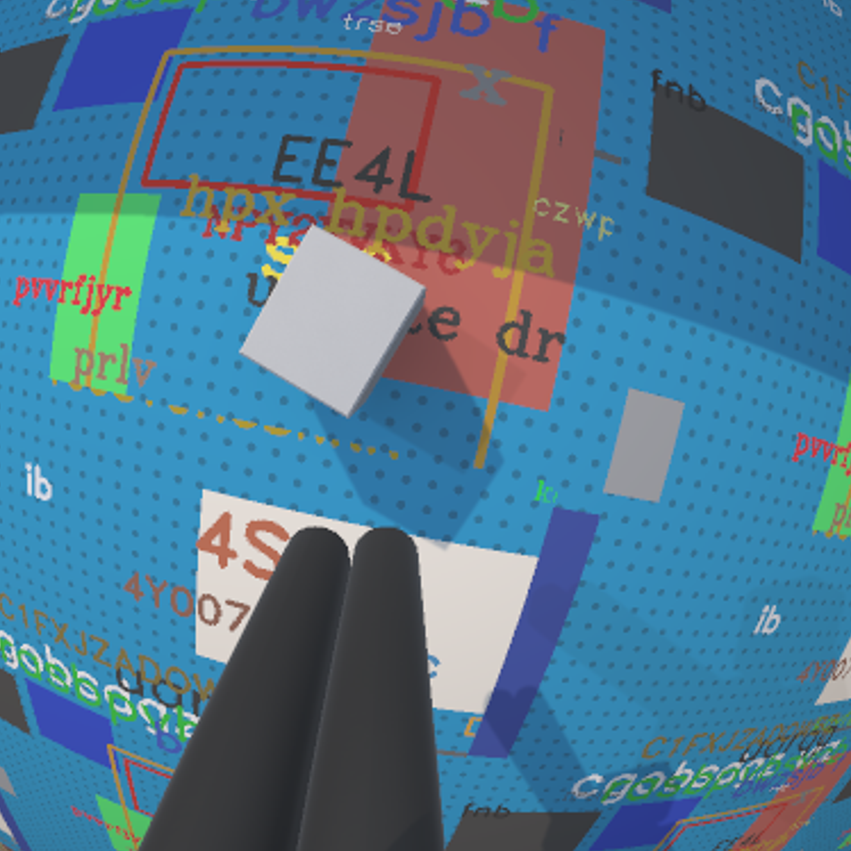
- in the cam frame, jaws up or down toward the block
1) up
2) down
- 1)
- By how much, and which way, is the spot at pixel (458, 294) off to the side of the gripper?
1) left by 0.03 m
2) right by 0.03 m
- 2)
- What's the left/right, up/down, in/out move that gets the jaws onto the spot at pixel (788, 360)?
1) left by 0.20 m, down by 0.05 m, forward by 0.09 m
2) right by 0.20 m, down by 0.05 m, forward by 0.09 m
3) left by 0.20 m, up by 0.05 m, forward by 0.09 m
4) right by 0.20 m, up by 0.05 m, forward by 0.09 m
- 4)
- How far apart are the jaw tips and the spot at pixel (724, 779)?
1) 0.22 m
2) 0.34 m
- 2)
- How far forward, along the gripper's axis, is the block from the tips of the jaws?
1) 0.17 m
2) 0.11 m
3) 0.04 m
4) 0.07 m
- 3)
- Give me the range from the camera to the spot at pixel (458, 294).
1) 0.07 m
2) 0.13 m
3) 0.09 m
4) 0.18 m
- 4)
